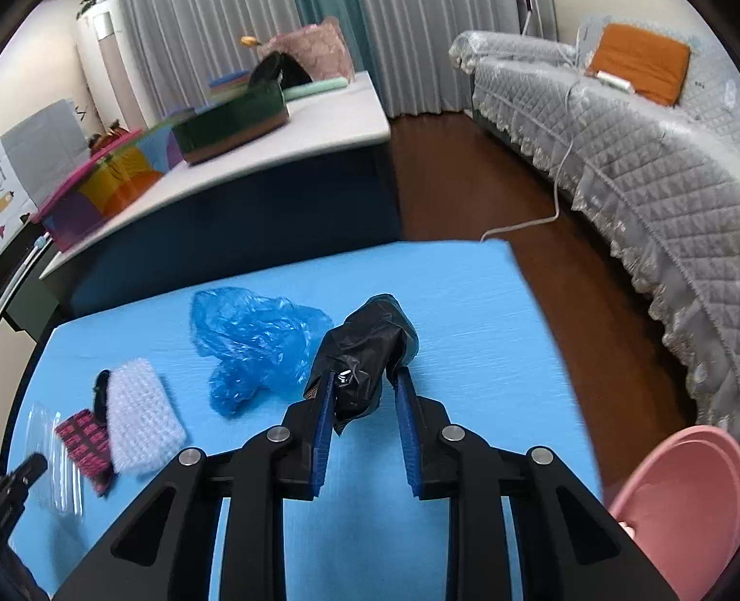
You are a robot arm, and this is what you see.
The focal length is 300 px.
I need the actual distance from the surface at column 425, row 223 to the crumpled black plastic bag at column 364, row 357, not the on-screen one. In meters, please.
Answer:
0.780 meters.
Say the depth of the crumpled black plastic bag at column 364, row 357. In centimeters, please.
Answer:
11.1 centimeters.
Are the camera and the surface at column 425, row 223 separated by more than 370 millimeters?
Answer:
Yep.
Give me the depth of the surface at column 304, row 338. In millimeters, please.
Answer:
172 millimeters.
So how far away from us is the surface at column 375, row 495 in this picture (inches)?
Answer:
5.0 inches.
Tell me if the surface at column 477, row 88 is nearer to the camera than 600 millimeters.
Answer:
Nope.
